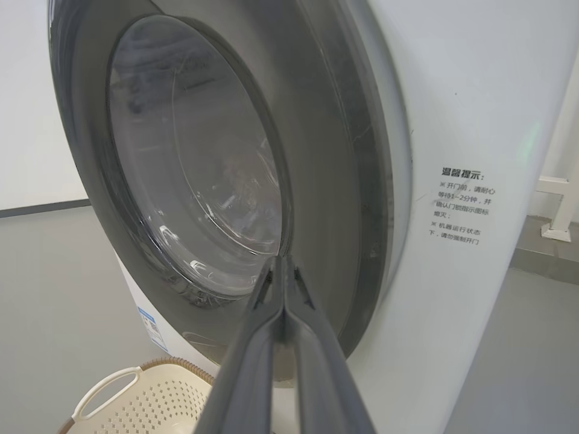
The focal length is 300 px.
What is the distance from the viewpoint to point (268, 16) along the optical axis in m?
0.137

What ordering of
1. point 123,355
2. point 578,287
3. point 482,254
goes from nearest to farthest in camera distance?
point 482,254 → point 123,355 → point 578,287

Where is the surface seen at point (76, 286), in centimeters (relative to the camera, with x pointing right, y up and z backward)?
(-63.0, -20.5, -83.3)

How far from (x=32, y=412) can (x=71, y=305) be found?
1.000 feet

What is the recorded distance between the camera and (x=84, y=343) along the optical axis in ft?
2.135

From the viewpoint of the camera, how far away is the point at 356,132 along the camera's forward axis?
14.1 centimetres

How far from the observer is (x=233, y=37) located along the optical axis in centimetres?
15.5

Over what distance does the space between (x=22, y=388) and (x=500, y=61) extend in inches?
33.93

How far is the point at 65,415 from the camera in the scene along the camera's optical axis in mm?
500

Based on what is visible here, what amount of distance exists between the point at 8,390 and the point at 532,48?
2.925 feet

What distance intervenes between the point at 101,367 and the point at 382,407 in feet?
1.972

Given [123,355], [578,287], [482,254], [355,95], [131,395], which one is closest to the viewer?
[355,95]

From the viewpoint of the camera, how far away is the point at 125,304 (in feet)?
2.509

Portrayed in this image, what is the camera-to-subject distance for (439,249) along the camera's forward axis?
0.179m

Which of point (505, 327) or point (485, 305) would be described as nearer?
point (485, 305)

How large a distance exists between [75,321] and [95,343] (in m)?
0.112

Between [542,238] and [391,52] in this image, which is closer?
[391,52]

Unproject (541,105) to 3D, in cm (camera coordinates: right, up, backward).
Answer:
(10.9, 4.9, -12.9)

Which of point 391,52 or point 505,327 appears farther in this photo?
point 505,327

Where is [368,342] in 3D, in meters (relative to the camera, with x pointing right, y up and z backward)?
(0.062, -0.099, -0.238)

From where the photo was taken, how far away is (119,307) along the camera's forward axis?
0.757 meters

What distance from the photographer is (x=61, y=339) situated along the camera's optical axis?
2.154ft

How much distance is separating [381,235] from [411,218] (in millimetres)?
36
